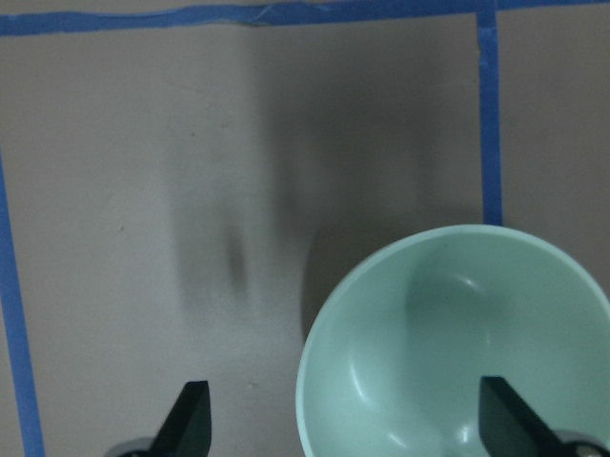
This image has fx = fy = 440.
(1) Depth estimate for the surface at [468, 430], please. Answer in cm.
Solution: approximately 21.7 centimetres
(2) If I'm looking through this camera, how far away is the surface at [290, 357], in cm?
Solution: approximately 22.7 centimetres
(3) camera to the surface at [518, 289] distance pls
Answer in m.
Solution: approximately 0.202 metres
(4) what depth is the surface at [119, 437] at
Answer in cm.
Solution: approximately 22.5 centimetres
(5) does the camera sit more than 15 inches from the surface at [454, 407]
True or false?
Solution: false
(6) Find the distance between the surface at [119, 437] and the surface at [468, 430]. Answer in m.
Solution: approximately 0.175 metres
